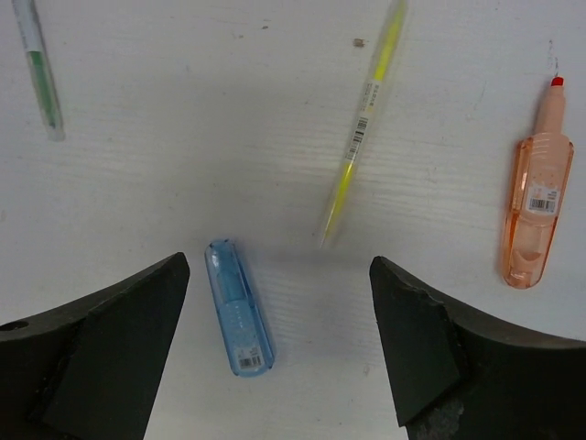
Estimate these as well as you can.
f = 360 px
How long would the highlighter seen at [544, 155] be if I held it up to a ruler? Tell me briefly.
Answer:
The true length of the highlighter seen at [544, 155], not its pixel size, is 11.7 cm.
